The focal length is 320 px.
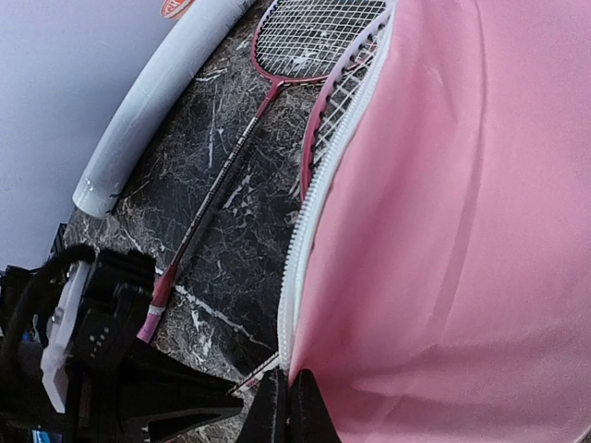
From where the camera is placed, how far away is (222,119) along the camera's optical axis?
32.3 centimetres

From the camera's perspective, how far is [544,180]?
110 mm

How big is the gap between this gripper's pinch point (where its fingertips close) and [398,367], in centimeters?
5.9

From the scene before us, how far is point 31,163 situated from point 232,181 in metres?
0.514

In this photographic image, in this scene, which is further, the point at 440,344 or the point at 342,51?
the point at 342,51

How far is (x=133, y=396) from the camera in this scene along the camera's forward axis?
0.443ft

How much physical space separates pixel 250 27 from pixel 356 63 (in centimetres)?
20.1

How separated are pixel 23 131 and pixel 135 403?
1.970 ft

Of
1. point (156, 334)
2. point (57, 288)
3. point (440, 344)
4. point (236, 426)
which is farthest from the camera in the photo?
point (156, 334)

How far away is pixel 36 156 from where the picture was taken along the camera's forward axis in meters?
0.489

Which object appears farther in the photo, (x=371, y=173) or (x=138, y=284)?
(x=371, y=173)

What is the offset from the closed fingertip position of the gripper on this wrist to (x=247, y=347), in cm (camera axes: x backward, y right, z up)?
(-13.7, -3.1, -4.5)

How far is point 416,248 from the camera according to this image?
5.14 inches

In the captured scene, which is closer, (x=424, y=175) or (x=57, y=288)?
(x=57, y=288)

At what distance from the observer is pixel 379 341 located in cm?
12.9

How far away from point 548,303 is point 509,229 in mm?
38

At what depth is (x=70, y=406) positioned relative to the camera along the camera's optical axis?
114mm

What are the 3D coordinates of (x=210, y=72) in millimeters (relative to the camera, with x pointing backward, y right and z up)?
(-371, -99, 194)

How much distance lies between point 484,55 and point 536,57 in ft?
0.104

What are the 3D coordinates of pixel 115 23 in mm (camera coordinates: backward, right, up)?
(-474, -335, 389)

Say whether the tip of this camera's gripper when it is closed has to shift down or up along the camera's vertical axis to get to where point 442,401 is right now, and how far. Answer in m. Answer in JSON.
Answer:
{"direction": "down", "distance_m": 0.026}

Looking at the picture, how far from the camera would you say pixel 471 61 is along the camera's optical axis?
13.8 centimetres

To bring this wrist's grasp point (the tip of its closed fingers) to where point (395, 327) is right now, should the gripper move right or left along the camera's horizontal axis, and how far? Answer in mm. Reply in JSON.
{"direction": "right", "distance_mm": 47}

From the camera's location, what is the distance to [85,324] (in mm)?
92

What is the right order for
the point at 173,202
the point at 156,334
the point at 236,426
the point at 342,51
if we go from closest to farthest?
the point at 236,426 → the point at 342,51 → the point at 156,334 → the point at 173,202

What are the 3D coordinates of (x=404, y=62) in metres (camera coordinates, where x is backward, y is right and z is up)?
(-0.139, 0.060, 0.081)

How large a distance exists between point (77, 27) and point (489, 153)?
26.38 inches
